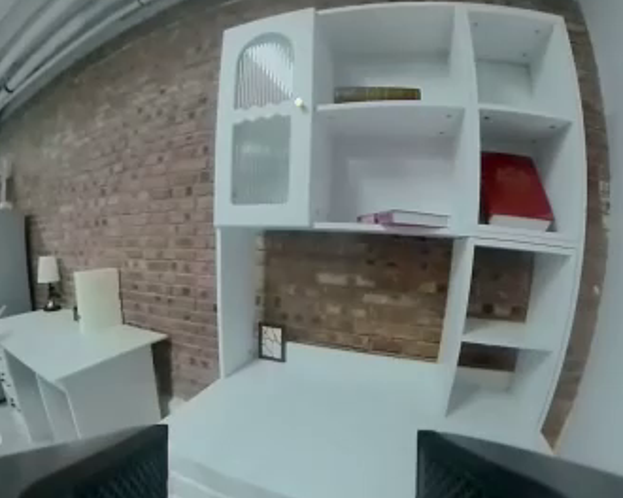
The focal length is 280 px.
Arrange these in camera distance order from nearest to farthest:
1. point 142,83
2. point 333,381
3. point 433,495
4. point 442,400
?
point 433,495 < point 442,400 < point 333,381 < point 142,83

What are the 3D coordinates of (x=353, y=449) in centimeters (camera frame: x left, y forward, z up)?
(-10.6, 56.4, -46.4)

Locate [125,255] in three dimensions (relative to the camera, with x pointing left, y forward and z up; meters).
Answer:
(1.010, 1.389, -0.011)

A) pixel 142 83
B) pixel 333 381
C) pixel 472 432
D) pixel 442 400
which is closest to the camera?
pixel 472 432

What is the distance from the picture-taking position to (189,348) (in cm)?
128.6

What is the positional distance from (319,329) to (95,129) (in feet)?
5.746

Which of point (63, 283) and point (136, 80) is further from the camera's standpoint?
point (63, 283)

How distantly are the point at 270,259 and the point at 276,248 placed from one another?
0.052 metres

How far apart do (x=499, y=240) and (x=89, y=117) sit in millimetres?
2168

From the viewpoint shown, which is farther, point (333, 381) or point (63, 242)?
point (63, 242)

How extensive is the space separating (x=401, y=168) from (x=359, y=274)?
394mm

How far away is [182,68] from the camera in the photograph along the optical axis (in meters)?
1.255

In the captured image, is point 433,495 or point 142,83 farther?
point 142,83

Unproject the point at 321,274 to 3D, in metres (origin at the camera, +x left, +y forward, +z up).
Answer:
(-0.040, 1.083, -0.096)

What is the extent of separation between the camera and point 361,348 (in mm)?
1045

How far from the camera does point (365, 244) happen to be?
1.033 meters

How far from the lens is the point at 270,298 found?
3.757 feet

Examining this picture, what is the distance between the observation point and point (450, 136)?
2.800 feet

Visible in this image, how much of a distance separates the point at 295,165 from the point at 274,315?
2.095 feet

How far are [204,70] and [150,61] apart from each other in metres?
0.427

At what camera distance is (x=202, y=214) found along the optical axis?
48.54 inches

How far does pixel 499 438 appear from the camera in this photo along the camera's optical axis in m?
0.576

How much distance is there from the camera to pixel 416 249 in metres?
0.985
